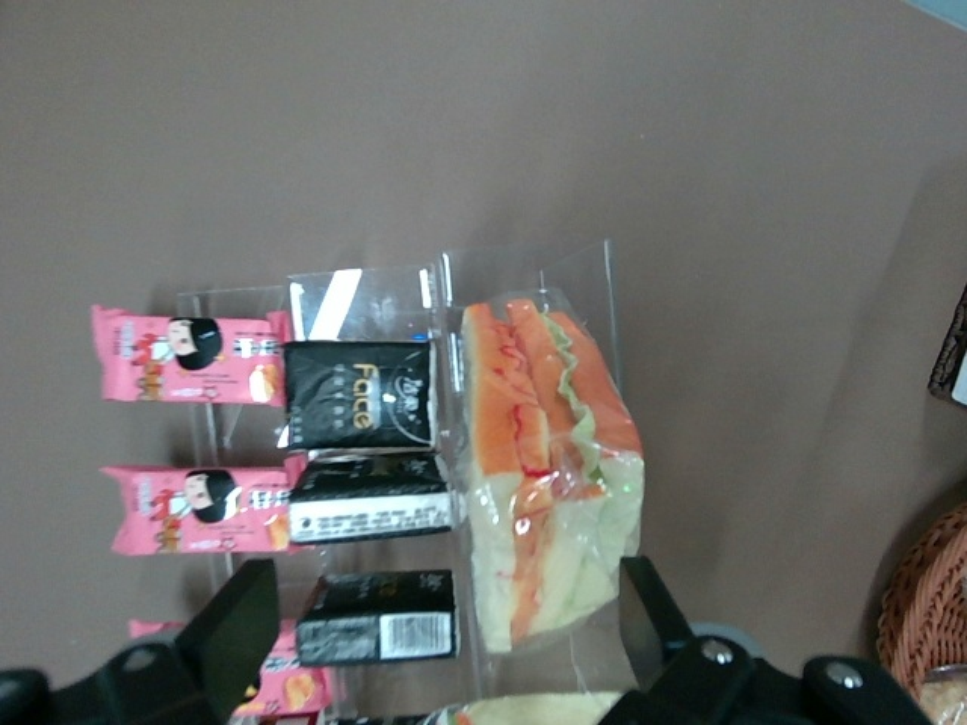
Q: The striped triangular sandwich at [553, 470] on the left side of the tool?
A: No
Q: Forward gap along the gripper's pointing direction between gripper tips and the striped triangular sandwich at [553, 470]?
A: Around 7 mm
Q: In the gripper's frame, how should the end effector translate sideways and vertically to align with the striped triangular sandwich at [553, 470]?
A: 27 mm to the right; 23 mm up
